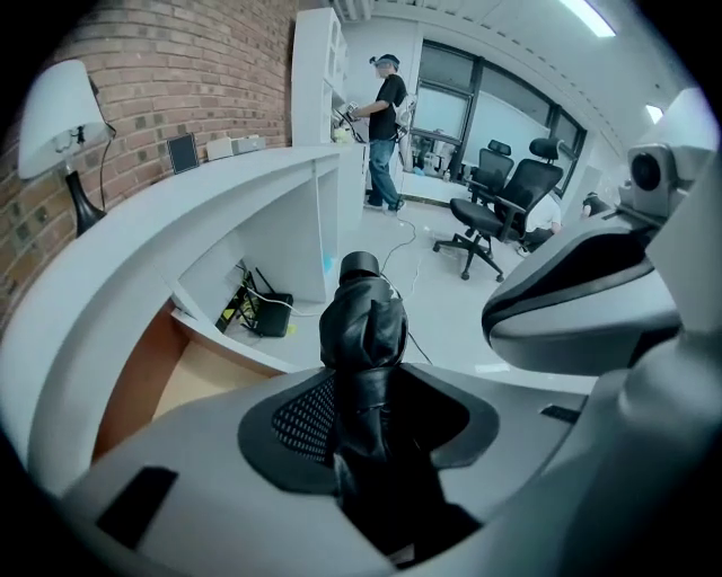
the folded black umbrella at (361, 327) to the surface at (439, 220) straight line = 236 cm
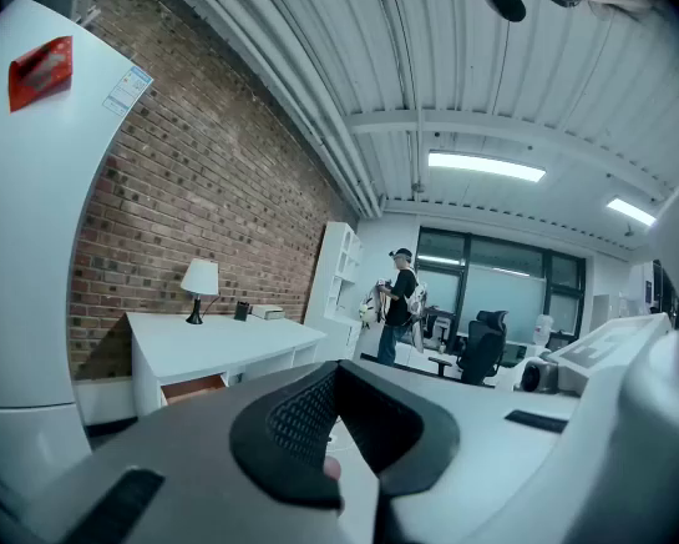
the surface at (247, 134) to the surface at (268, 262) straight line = 103 cm
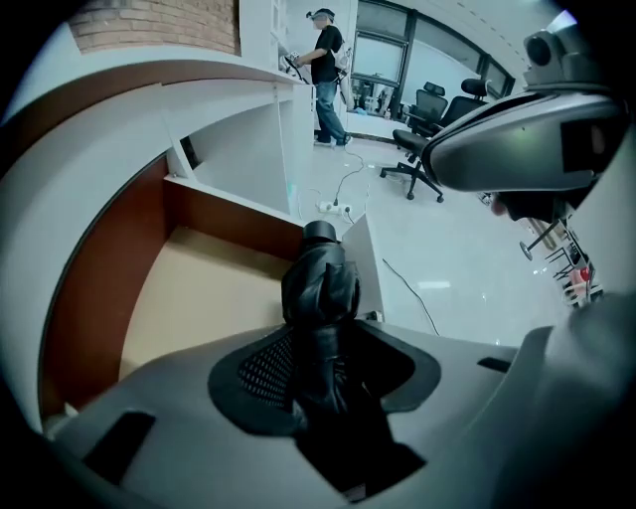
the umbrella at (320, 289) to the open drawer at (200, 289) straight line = 20 cm
